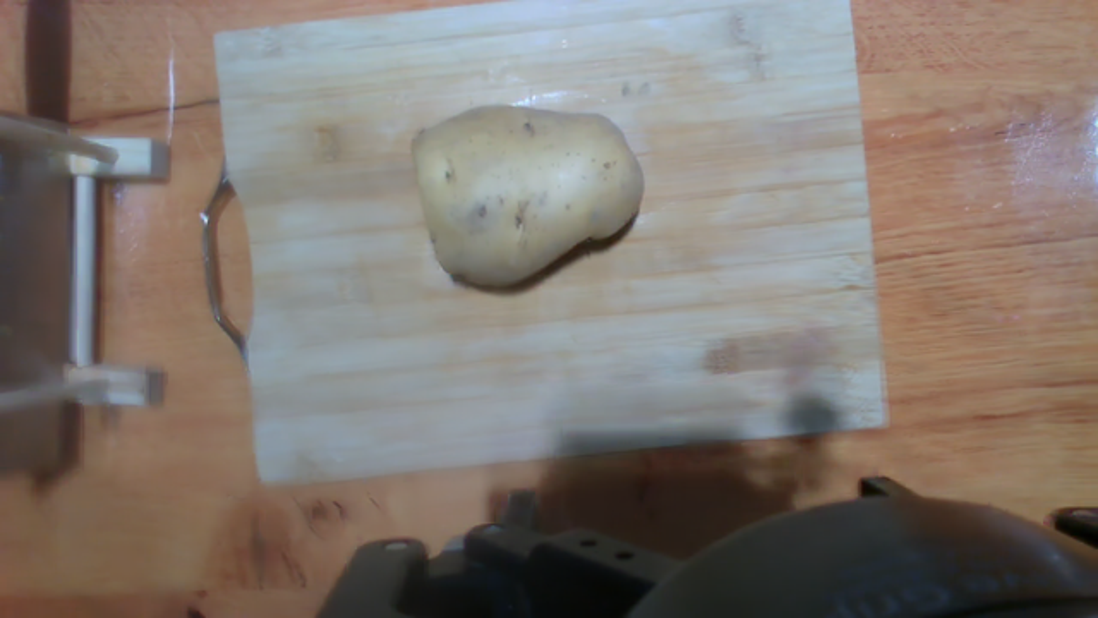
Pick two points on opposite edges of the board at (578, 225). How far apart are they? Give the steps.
Physical size ≈ 32.4 cm
Edges: (252, 257), (865, 197)
Size in the image = sqrt((865 - 252)^2 + (257 - 197)^2) = 616 px
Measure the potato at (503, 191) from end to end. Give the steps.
Physical size ≈ 9.9 cm
Edges: (428, 225), (624, 138)
Size in the image = sqrt((624 - 428)^2 + (225 - 138)^2) = 214 px
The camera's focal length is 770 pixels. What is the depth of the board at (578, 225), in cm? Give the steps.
Distance = focal length * physical size / size in the image = 770 * 32.4 / 616 = 40.5 cm
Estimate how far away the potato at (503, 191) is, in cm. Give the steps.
Distance = focal length * physical size / size in the image = 770 * 9.9 / 214 = 35.6 cm
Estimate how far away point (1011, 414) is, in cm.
42.7
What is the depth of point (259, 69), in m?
0.407
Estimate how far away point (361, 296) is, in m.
0.410
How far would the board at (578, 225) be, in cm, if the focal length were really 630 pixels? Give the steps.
Distance = focal length * physical size / size in the image = 630 * 32.4 / 616 = 33.1 cm
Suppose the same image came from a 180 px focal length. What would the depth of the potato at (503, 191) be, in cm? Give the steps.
Distance = focal length * physical size / size in the image = 180 * 9.9 / 214 = 8.3 cm
